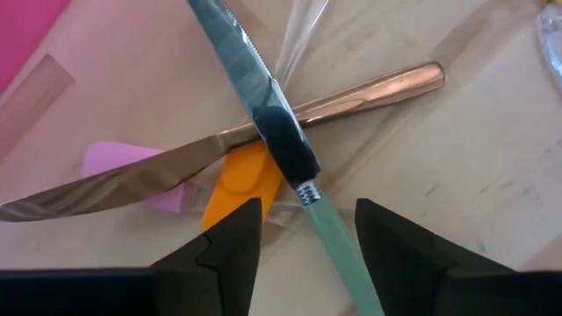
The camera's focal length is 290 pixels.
Q: If the goal is clearance from the pale green handle at pixel column 338, row 250, is the correct sideways move for the gripper right or left?
A: Left.
Q: What horizontal direction, left or right, takes the pale green handle at pixel column 338, row 250 to the copper-coloured blade at pixel column 219, row 140 in this picture?
A: Left.
Q: Should the robot move its gripper left or right to get away from the knife at pixel column 262, row 104?
A: Right.
Q: Should the gripper move down or up in the image to line up with the copper-coloured blade at pixel column 219, row 140?
A: Up.
Q: Considering only down and up in the image, which one brings the gripper closer to the knife at pixel column 262, row 104?
A: Up.
Q: Vertically in the image, from the copper-coloured blade at pixel column 219, row 140 to the pale green handle at pixel column 338, row 250: up or down?
A: Down.
